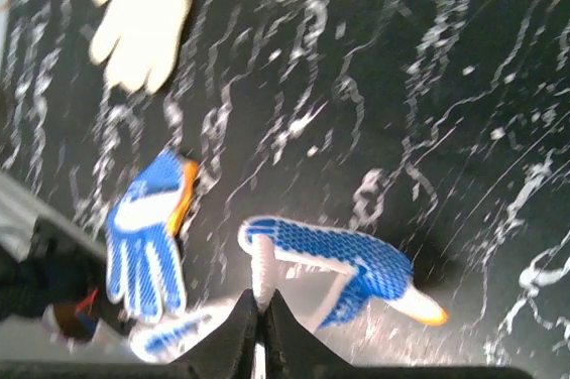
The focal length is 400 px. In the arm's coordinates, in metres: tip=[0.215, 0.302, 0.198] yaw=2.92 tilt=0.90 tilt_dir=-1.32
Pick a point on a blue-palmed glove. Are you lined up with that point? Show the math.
Blue-palmed glove: pixel (335, 263)
Spot straight below the gripper: (338, 269)
Offset right in the picture ≈ -0.001 m
Offset up in the picture ≈ 0.004 m
Picture right, in the arm's axes = (cos(yaw), sin(yaw)) = (cos(2.92), sin(2.92)) = (-0.976, 0.220)
Picture up, in the arm's axes = (-sin(yaw), cos(yaw)) = (-0.220, -0.976)
Move = offset right * picture right + offset up * picture up = -0.001 * (-0.976, 0.220) + 0.004 * (-0.220, -0.976) = (0.000, -0.004) m
Goal = tip + move = (0.215, 0.302) + (0.000, -0.004) = (0.215, 0.298) m
Distance to move = sqrt(0.000^2 + (-0.004)^2) = 0.004 m
Lined up (within 0.02 m)? 0.004 < 0.02, so yes
